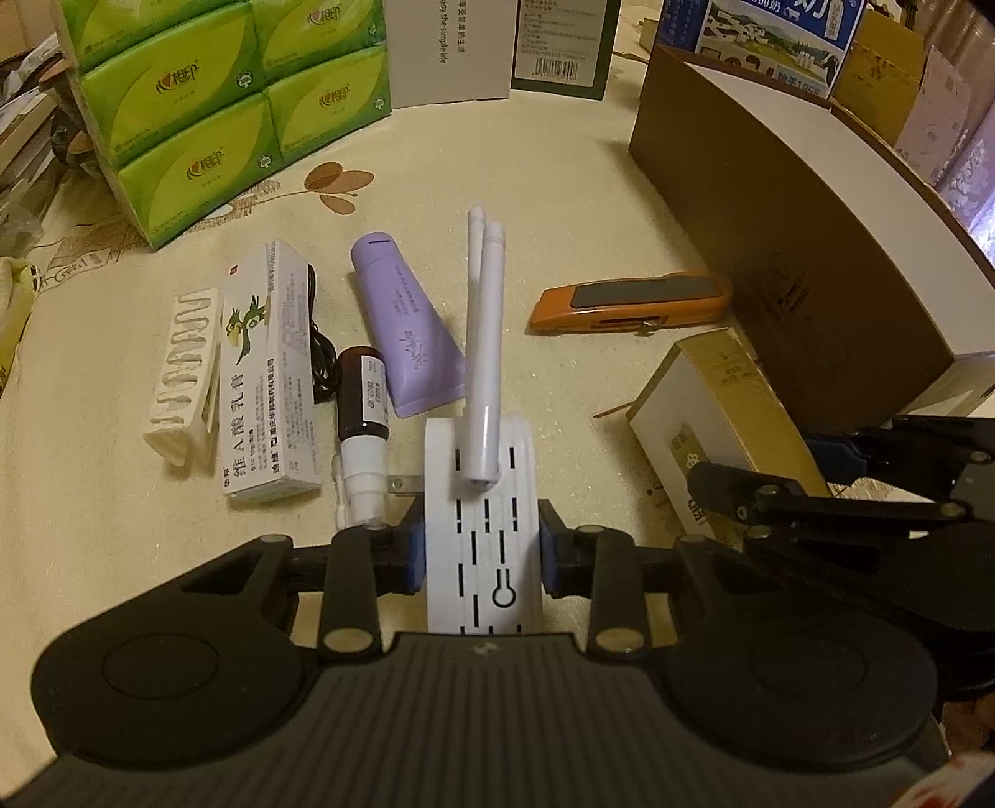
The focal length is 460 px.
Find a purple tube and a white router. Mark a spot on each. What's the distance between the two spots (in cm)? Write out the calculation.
Purple tube: pixel (423, 360), depth ≈ 22.9 cm
White router: pixel (482, 514), depth ≈ 12.8 cm
Gap across the image ≈ 5.9 cm
Depth gap = 22.9 − 12.8 = 10.1 cm
Straight-line distance = √(gap across the image² + depth gap²) = √(5.9² + 10.1²) = 11.7 cm
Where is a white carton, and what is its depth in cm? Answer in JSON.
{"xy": [267, 396], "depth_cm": 18.1}
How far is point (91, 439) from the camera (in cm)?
20.0
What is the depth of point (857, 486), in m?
0.209
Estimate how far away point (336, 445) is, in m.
0.212
